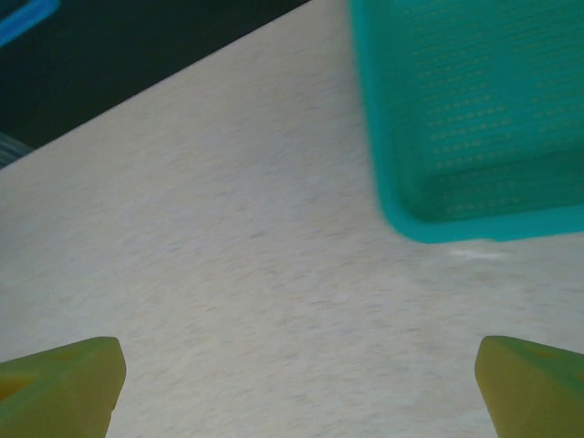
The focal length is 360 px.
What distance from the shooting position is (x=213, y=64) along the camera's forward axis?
0.487m

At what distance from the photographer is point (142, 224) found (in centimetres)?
44.3

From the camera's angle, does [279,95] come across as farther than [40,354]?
Yes

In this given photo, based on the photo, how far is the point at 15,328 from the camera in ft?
1.530

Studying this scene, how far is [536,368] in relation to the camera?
0.233ft

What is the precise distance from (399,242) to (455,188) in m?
0.069

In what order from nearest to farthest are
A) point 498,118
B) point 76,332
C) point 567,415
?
point 567,415 → point 498,118 → point 76,332

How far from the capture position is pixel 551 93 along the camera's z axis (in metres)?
0.314

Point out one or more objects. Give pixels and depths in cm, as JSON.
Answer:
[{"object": "basket", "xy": [474, 119], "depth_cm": 33.2}]

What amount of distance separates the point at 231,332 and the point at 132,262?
6.41 inches

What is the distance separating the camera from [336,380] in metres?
0.313

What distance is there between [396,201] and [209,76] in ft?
1.178

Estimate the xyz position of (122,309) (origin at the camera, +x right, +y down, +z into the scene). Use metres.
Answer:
(-0.200, 0.102, 0.416)

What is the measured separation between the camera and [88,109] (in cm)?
52.7

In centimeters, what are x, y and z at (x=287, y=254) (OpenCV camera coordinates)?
(-0.6, 3.2, 36.5)

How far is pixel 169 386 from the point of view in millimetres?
366

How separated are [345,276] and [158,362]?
221 millimetres

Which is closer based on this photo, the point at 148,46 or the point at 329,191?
the point at 329,191
